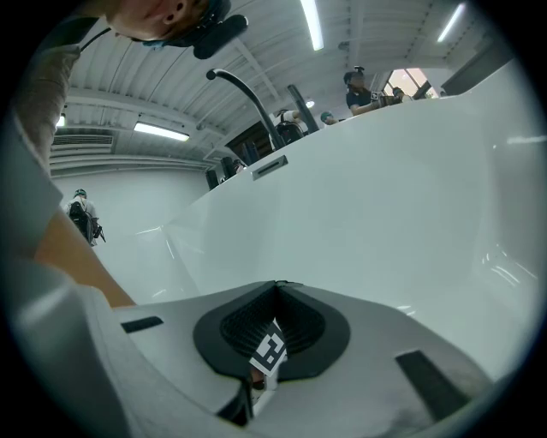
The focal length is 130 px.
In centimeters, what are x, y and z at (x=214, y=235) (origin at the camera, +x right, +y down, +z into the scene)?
(-21.9, 6.1, 45.3)

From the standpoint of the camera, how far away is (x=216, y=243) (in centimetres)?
45.7

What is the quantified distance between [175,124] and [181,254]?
9.889ft

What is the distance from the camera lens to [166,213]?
2.65 metres

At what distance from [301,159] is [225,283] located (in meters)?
0.51

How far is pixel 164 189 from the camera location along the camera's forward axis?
2.72 meters

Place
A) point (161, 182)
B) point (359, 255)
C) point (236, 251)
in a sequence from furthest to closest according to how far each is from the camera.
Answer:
point (161, 182) > point (236, 251) > point (359, 255)

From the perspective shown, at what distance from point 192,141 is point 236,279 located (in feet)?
12.41

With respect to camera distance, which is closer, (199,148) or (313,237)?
(313,237)

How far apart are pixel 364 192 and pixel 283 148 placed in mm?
221

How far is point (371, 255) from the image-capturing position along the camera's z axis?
0.26 meters

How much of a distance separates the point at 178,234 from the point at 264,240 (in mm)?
505

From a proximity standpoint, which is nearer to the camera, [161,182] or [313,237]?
[313,237]

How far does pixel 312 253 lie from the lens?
0.32 meters

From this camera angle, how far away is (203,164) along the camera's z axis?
3.59 metres

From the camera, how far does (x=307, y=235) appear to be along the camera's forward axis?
0.32 m

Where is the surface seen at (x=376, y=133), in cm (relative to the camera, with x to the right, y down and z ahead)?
(23.2, -19.3, 21.1)

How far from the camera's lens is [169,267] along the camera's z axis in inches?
23.05

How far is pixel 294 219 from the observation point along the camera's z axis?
322 millimetres

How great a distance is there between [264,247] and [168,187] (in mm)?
3796

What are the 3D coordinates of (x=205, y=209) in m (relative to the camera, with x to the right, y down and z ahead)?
(-0.260, -0.035, 0.455)

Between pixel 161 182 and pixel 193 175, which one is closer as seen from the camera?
pixel 161 182

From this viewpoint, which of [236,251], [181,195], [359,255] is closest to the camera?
[359,255]
